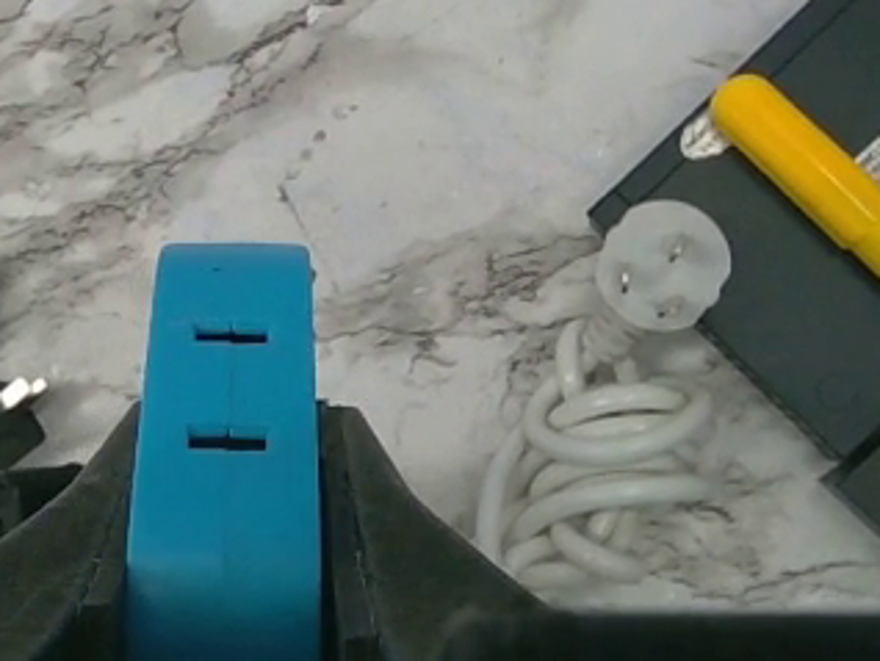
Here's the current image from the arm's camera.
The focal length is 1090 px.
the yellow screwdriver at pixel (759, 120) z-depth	30 centimetres.
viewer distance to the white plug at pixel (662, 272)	29 centimetres.
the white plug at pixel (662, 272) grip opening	3 centimetres.
